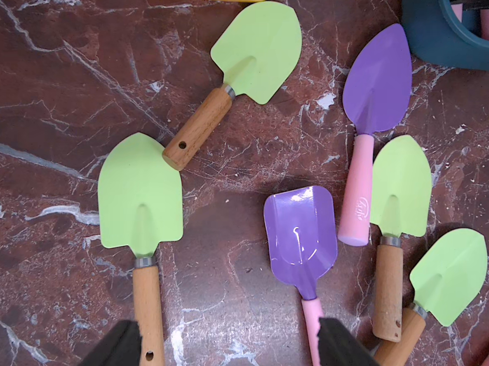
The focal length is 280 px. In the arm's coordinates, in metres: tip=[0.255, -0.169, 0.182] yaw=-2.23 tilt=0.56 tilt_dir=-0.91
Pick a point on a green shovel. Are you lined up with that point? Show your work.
Green shovel: pixel (139, 192)
Going straight down, the gripper lands at: (200, 246)
Gap right in the image ~ -0.056 m
Gap up in the image ~ 0.048 m
Image right, in the arm's axes = (cos(yaw), sin(yaw)) = (cos(-2.23), sin(-2.23)) = (-0.612, -0.790)
Image up, in the arm's axes = (-sin(yaw), cos(yaw)) = (0.790, -0.612)
Move = gap right * image right + gap up * image up = -0.056 * (-0.612, -0.790) + 0.048 * (0.790, -0.612) = (0.072, 0.015) m
Goal = tip + move = (0.255, -0.169) + (0.072, 0.015) = (0.327, -0.154) m
Length of the move = sqrt(0.072**2 + 0.015**2) = 0.074 m
Lined up (within 0.02 m)? 0.074 >= 0.02, so no
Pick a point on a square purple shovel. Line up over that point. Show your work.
Square purple shovel: pixel (299, 226)
Going straight down, the gripper lands at: (200, 246)
Gap right in the image ~ 0.093 m
Gap up in the image ~ 0.017 m
Image right, in the arm's axes = (cos(yaw), sin(yaw)) = (cos(-2.23), sin(-2.23)) = (-0.612, -0.790)
Image up, in the arm's axes = (-sin(yaw), cos(yaw)) = (0.790, -0.612)
Move = gap right * image right + gap up * image up = 0.093 * (-0.612, -0.790) + 0.017 * (0.790, -0.612) = (-0.043, -0.084) m
Goal = tip + move = (0.255, -0.169) + (-0.043, -0.084) = (0.212, -0.253) m
Length of the move = sqrt((-0.043)**2 + (-0.084)**2) = 0.094 m
Lined up before the move (within 0.02 m)? 0.094 >= 0.02, so no
